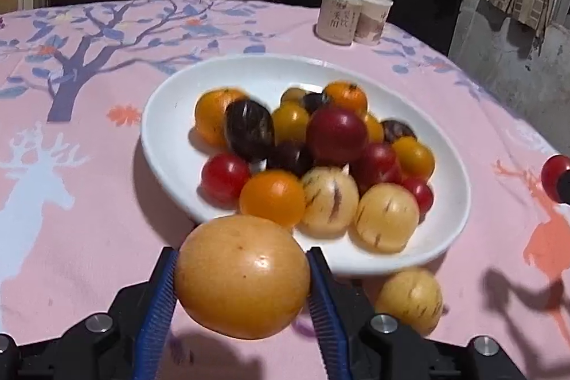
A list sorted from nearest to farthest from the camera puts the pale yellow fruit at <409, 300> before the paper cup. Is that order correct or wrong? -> correct
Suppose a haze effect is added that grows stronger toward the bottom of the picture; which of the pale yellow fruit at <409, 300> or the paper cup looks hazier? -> the pale yellow fruit
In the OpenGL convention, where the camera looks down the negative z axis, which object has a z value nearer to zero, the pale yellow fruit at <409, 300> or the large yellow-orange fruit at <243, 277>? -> the large yellow-orange fruit
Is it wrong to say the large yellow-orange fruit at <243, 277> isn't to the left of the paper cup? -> yes
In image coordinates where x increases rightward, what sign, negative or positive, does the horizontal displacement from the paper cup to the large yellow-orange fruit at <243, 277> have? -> negative
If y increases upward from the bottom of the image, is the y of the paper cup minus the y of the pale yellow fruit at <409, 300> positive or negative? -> positive
